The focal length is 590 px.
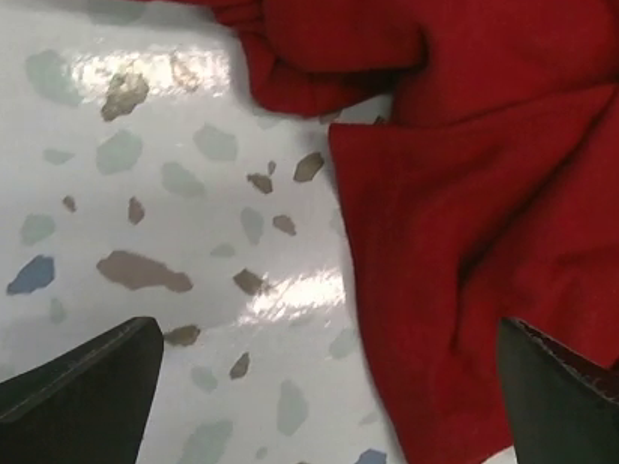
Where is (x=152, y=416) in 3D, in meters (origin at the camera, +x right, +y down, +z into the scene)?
(-0.054, 0.065, 0.209)

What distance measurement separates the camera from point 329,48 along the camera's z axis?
0.180 m

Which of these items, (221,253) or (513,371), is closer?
(513,371)

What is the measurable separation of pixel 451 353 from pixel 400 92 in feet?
0.348

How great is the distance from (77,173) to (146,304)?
0.158 ft

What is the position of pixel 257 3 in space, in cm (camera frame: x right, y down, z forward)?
(-1.6, -7.0, 18.2)

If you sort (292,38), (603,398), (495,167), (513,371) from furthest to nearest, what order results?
(495,167), (292,38), (513,371), (603,398)

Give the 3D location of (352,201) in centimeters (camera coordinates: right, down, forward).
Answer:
(1.6, -1.1, 22.0)

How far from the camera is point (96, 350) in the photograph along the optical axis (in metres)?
0.120

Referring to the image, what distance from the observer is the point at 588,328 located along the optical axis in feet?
0.743

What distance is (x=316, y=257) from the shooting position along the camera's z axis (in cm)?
22.4

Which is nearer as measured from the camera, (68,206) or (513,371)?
(513,371)

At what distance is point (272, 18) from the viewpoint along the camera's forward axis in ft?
0.581

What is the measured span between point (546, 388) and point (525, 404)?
1.5 centimetres

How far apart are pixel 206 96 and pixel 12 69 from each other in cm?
5.8

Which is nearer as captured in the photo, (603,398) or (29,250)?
(603,398)

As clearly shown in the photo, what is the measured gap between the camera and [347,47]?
0.179m

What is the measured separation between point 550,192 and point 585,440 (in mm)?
133

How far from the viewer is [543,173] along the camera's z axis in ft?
0.671

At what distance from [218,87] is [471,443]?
0.562 feet

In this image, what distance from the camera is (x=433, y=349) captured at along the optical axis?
8.89 inches

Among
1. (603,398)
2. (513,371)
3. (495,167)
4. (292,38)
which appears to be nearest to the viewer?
(603,398)

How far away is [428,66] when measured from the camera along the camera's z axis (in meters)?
0.178
